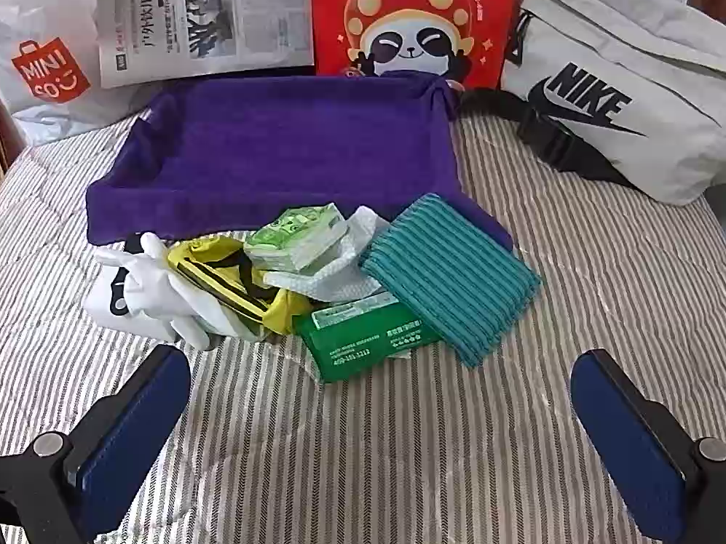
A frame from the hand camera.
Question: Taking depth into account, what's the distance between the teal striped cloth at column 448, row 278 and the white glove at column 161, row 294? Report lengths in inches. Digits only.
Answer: 8.1

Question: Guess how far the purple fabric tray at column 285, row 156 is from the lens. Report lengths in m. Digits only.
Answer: 0.462

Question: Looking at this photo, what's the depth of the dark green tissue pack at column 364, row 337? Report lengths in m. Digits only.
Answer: 0.308

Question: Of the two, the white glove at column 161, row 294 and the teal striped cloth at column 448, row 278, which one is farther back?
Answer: teal striped cloth

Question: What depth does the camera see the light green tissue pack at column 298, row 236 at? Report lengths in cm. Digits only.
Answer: 29.9

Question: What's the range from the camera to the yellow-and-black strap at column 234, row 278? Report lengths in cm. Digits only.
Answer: 31.3

